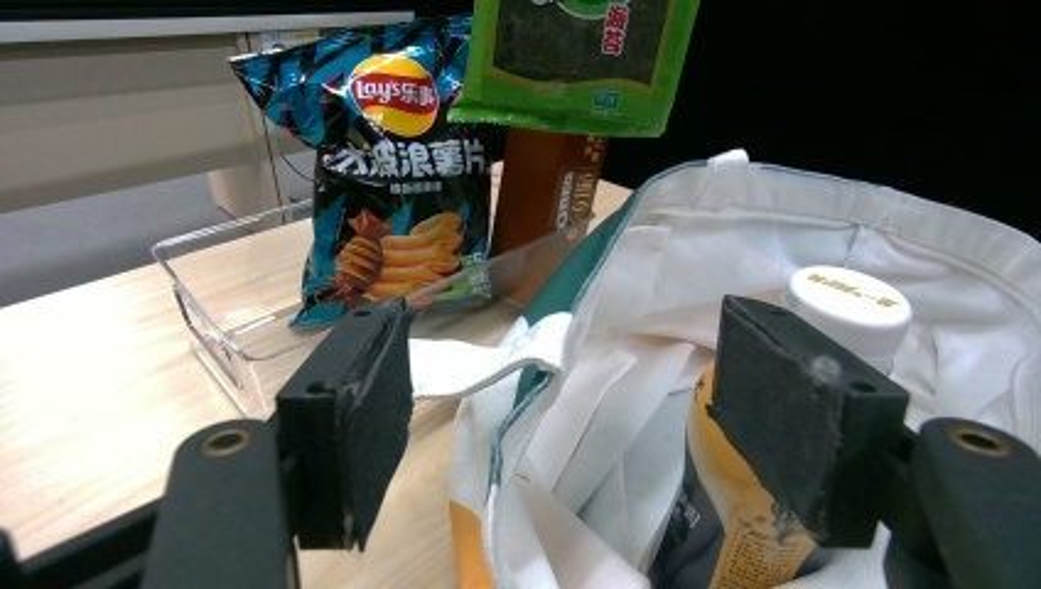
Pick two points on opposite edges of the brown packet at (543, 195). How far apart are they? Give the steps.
Real size ≈ 6.6 cm
Opposite edges: (501, 189), (594, 203)
Apparent size = √((594 - 501)² + (203 - 189)²) = 94 px
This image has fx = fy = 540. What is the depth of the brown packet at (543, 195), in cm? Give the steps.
Distance from the camera = focal length · real size / apparent size = 540 · 6.6 / 94 = 37.9 cm
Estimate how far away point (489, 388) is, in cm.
21.7
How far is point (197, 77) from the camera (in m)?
1.373
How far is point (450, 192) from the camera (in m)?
0.344
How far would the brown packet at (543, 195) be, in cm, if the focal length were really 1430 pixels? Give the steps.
Distance from the camera = focal length · real size / apparent size = 1430 · 6.6 / 94 = 100.4 cm
